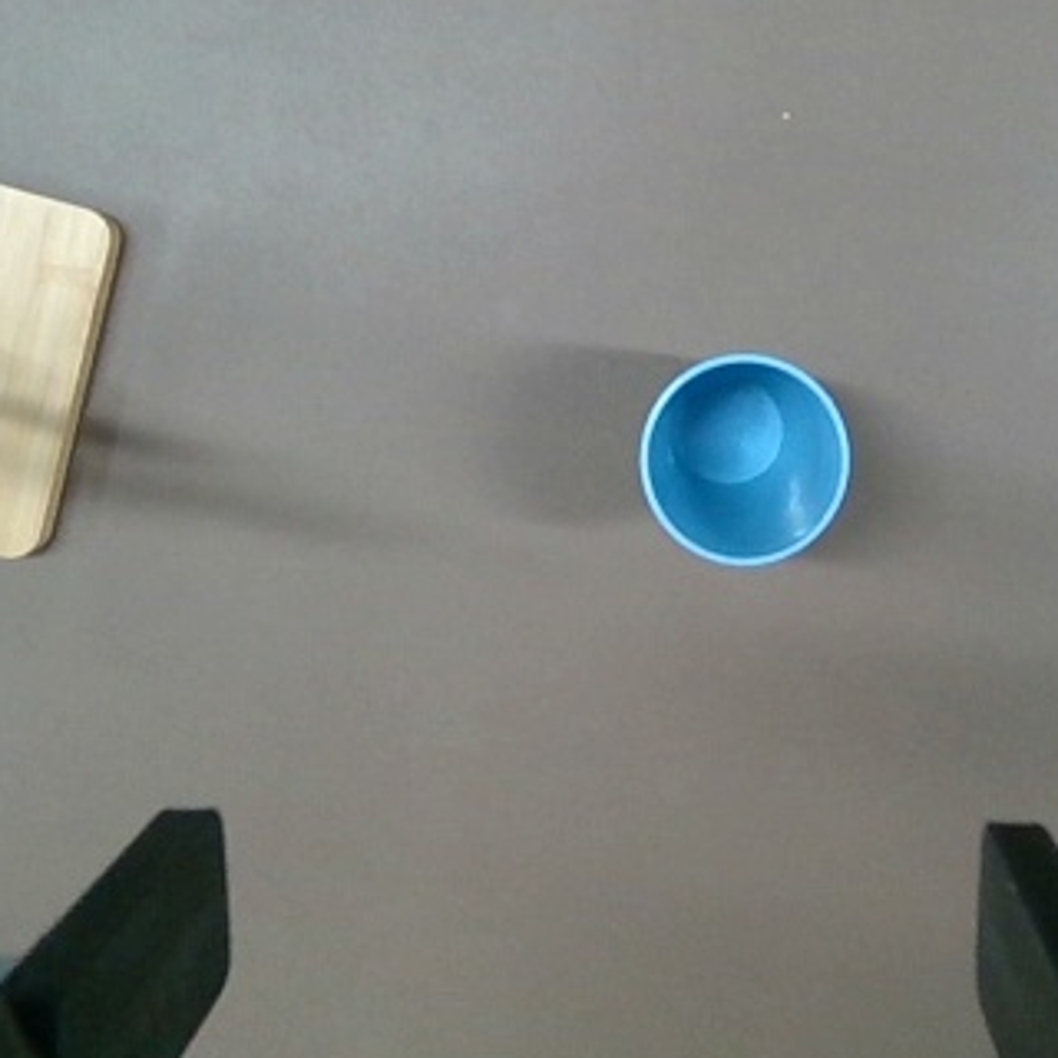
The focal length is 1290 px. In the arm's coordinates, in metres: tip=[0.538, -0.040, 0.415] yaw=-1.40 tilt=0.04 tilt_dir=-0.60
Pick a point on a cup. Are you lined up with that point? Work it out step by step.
Cup: at (745, 451)
Spot straight below the gripper: (635, 493)
Offset right in the image ≈ 0.050 m
Offset up in the image ≈ 0.019 m
Image right, in the arm's axes = (cos(yaw), sin(yaw)) = (cos(-1.40), sin(-1.40)) = (0.170, -0.985)
Image up, in the arm's axes = (-sin(yaw), cos(yaw)) = (0.985, 0.170)
Move = offset right · image right + offset up · image up = 0.050 · (0.170, -0.985) + 0.019 · (0.985, 0.170) = (0.027, -0.046) m
Target = tip + move = (0.538, -0.040) + (0.027, -0.046) = (0.565, -0.086) m
Distance to move = √(0.027² + (-0.046)²) = 0.053 m
Lined up (within 0.02 m)? 0.053 ≥ 0.02, so no
